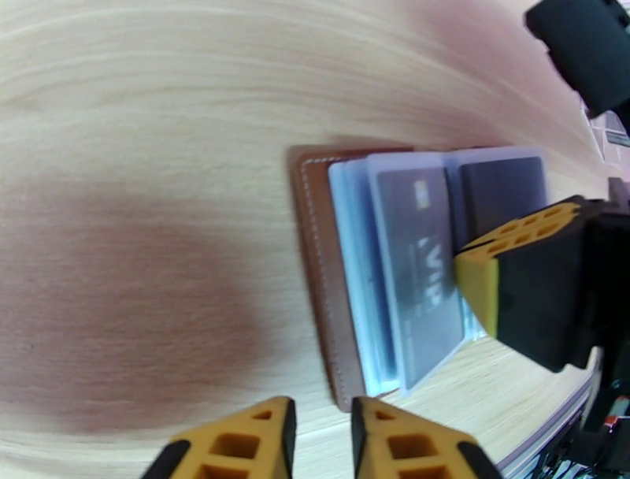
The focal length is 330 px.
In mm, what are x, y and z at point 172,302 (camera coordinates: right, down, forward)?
(-49, 19, 103)

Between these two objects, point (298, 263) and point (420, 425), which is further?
point (298, 263)

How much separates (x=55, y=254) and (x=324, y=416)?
123 millimetres

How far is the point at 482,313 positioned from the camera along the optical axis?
0.12 meters

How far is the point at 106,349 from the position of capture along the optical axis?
9.2 cm

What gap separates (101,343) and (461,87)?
211 mm

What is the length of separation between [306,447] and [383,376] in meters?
0.05

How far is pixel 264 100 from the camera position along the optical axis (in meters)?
0.11

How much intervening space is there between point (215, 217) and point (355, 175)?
5.2 cm

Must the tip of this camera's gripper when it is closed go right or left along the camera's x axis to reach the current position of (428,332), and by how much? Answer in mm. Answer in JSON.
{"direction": "right", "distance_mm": 45}

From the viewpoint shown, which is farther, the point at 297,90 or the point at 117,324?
the point at 297,90

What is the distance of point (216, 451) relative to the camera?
0.06 meters

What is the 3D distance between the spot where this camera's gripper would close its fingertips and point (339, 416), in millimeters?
49

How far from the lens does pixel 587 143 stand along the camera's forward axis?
259 mm

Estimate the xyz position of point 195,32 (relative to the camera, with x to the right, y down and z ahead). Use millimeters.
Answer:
(-47, -82, 100)

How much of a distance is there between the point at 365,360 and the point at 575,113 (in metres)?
0.35

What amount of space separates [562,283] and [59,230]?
171 millimetres

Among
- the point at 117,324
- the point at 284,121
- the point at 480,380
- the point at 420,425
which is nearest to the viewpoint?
the point at 420,425

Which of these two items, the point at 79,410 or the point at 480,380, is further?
the point at 480,380

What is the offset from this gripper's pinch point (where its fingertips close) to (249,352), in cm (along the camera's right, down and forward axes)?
(-2.7, -1.0, 2.4)

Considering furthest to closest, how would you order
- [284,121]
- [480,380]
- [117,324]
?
1. [480,380]
2. [284,121]
3. [117,324]

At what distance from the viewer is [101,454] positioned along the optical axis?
0.286 feet

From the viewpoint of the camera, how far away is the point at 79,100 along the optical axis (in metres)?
0.08

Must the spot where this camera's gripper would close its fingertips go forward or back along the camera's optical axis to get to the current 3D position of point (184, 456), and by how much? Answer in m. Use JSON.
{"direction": "back", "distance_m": 0.035}

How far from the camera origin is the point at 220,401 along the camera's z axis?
109 mm

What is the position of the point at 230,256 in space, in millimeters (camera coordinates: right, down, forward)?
(-30, 3, 111)

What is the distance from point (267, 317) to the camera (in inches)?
4.60
